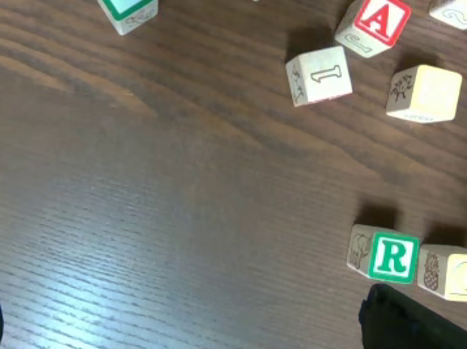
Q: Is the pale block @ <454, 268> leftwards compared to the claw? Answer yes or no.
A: no
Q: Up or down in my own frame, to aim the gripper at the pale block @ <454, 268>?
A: down
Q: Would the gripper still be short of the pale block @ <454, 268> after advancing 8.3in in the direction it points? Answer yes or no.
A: no
